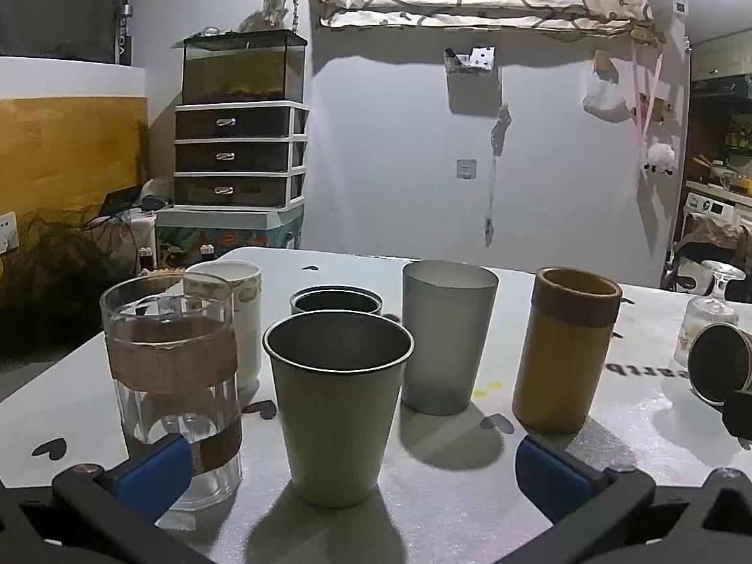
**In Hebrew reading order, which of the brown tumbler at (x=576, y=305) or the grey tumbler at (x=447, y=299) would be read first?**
The brown tumbler

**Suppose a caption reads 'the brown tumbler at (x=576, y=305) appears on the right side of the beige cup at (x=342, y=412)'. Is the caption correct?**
Yes

